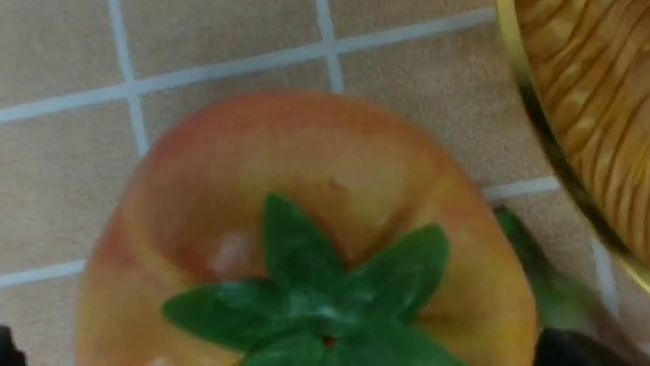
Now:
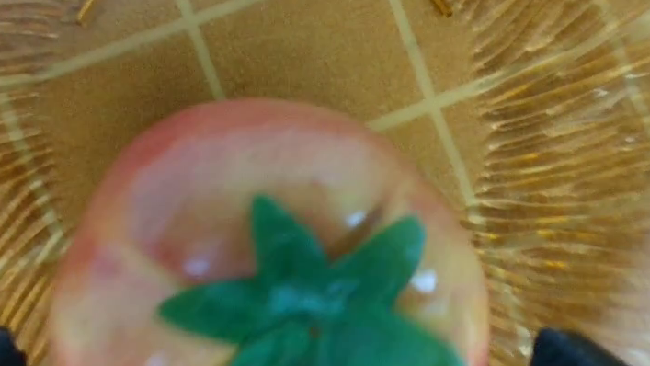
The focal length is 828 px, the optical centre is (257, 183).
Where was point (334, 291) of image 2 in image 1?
moved
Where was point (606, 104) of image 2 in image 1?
out of view
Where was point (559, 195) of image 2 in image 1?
out of view
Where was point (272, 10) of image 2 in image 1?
out of view
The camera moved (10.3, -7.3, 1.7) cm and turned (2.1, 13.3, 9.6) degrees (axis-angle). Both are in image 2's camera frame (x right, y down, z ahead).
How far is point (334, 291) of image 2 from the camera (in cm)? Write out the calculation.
In image 1: it moved, so can't triangulate
Estimated depth ≈ 12.3 cm
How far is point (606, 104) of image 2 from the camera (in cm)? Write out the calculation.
In image 1: out of view, so can't triangulate
Estimated depth ≈ 19.7 cm
